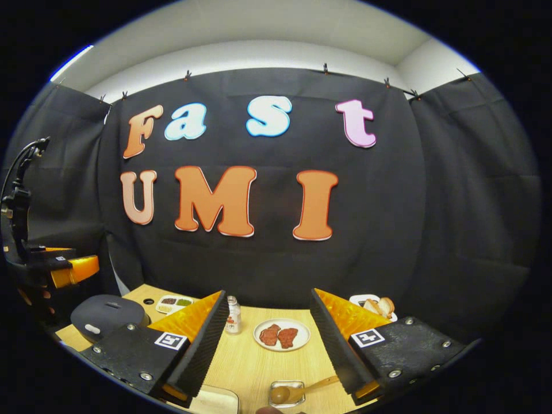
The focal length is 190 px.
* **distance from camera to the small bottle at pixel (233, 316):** 470 mm
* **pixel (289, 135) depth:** 682 mm
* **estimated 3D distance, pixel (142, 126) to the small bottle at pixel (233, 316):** 1045 mm
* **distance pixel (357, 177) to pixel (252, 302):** 766 mm
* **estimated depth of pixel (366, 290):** 711 mm
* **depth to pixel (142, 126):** 669 mm
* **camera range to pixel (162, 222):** 724 mm
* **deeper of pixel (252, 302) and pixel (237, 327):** Pixel (252, 302)
